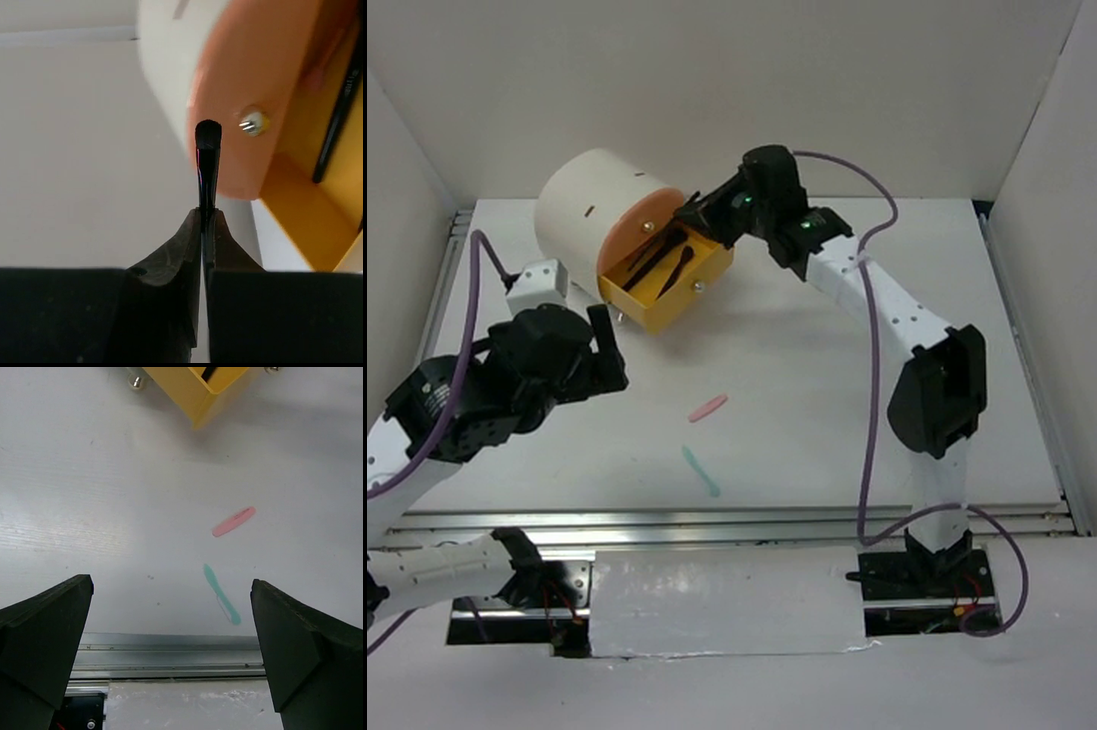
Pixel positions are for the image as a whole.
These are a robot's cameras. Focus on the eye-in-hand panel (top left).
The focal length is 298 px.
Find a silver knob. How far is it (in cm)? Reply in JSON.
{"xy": [252, 123], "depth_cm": 23.0}
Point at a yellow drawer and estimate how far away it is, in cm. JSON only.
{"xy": [311, 208], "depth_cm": 30.4}
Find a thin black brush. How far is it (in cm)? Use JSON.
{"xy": [206, 168], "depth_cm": 12.7}
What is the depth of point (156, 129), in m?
0.680
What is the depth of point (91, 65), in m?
0.628
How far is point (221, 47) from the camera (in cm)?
19.4
